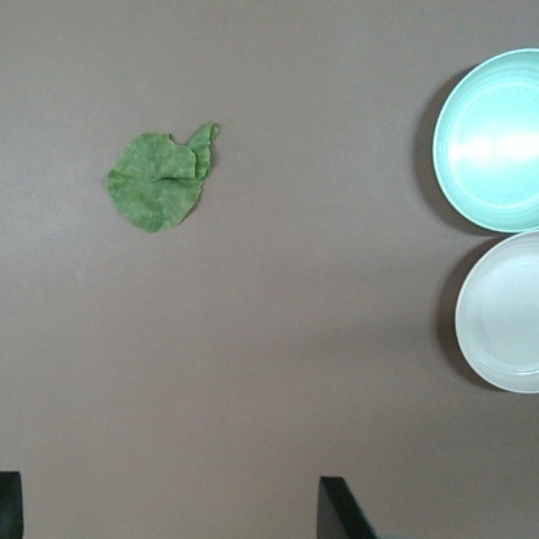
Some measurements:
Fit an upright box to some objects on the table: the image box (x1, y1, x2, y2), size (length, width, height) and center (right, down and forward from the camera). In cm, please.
green leaf: [107, 122, 218, 232], [14.0, 10.3, 2.1], [-12.6, -11.6, 58.4] cm

